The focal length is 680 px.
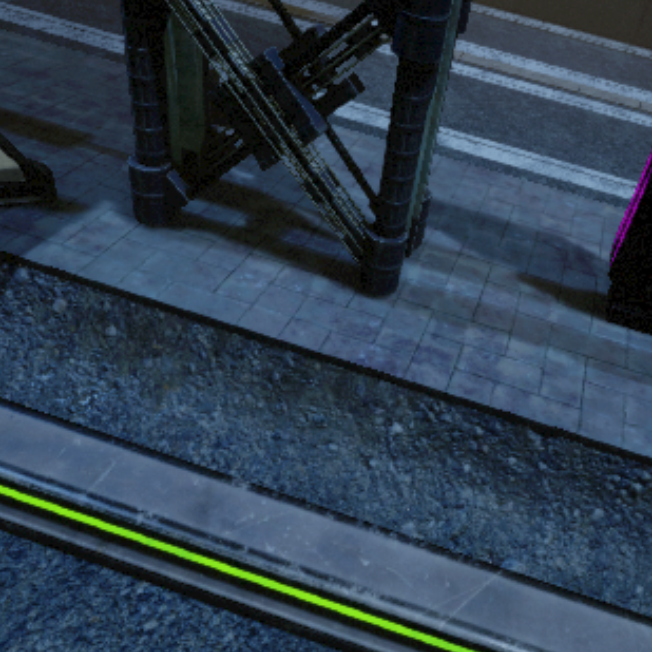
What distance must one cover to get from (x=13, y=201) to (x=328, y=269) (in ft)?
11.1

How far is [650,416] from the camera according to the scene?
6.03 m

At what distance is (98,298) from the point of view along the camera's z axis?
22.9 ft

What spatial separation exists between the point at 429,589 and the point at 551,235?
17.6 ft

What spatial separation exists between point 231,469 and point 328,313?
1783 mm

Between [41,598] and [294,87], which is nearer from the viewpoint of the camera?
[41,598]

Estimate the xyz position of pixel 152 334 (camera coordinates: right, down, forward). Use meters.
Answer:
(-1.62, 0.11, 6.86)

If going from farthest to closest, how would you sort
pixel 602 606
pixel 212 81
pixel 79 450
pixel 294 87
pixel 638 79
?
pixel 638 79
pixel 212 81
pixel 294 87
pixel 79 450
pixel 602 606

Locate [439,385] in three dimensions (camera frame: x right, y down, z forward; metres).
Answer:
(1.08, 0.56, 6.15)

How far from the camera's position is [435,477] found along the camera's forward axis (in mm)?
6112

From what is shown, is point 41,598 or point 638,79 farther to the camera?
point 638,79

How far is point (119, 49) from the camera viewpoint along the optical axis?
467 inches

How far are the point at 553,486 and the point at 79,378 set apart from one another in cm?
466

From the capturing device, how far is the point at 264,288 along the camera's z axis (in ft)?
23.3

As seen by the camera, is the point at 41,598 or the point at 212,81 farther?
the point at 212,81

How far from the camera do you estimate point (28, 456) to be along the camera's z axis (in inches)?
222

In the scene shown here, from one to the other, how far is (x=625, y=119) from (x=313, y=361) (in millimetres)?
9350

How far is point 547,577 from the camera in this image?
564 cm

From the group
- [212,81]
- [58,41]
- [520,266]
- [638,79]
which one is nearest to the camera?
[520,266]

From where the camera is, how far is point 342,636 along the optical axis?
512 centimetres

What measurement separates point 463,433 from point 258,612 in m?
2.34

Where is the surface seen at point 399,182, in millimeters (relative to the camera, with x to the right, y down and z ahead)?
(730, -1319, 6380)

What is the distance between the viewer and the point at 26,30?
11975 mm
